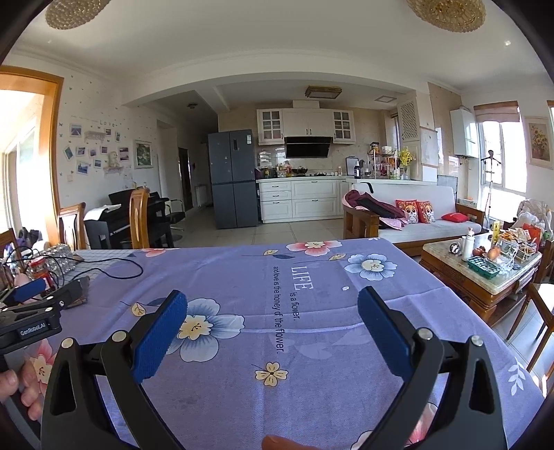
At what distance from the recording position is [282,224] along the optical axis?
384.4 centimetres

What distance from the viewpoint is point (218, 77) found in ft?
6.94

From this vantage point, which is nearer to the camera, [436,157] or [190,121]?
[436,157]

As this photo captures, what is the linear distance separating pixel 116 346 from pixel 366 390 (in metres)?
0.24

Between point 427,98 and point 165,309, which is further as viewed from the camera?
point 427,98

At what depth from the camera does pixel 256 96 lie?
3.33 meters

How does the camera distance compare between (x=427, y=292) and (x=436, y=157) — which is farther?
(x=436, y=157)

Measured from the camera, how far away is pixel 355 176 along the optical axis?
2777 mm

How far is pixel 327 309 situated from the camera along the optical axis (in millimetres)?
337

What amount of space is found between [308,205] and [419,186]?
2.02 metres

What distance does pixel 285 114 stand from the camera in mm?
3667

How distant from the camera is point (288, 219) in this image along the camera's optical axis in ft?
13.01

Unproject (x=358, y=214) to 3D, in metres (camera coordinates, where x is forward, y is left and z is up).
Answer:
(2.183, -0.945, 0.196)

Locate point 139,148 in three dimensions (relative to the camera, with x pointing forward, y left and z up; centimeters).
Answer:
(279.1, 215.1, 135.8)

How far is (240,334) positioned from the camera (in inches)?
11.55

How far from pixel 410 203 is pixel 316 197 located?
179.9cm

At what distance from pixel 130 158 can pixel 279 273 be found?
325.0 cm

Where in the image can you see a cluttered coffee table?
(485, 277)
